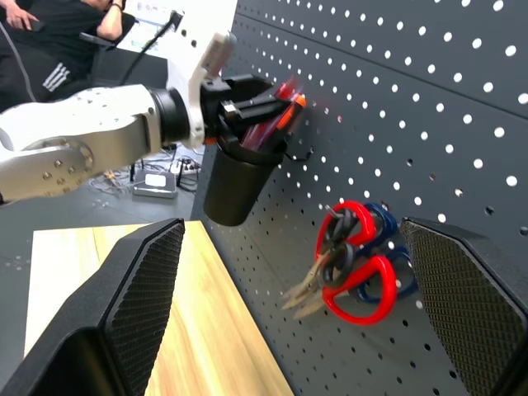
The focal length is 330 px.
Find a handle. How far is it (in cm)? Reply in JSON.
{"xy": [378, 264], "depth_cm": 22.6}
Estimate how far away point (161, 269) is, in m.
0.083
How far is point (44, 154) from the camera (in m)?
0.228
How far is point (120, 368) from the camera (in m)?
0.062
